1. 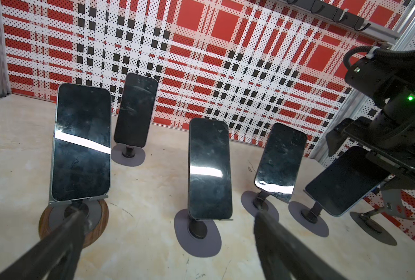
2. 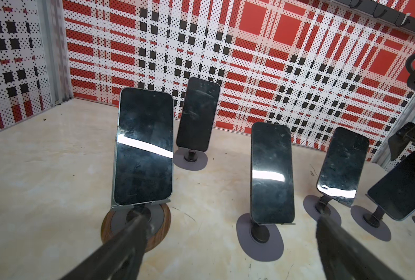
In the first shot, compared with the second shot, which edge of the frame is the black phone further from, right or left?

Right.

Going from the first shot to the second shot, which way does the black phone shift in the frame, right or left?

Right.

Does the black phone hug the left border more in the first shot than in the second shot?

Yes.

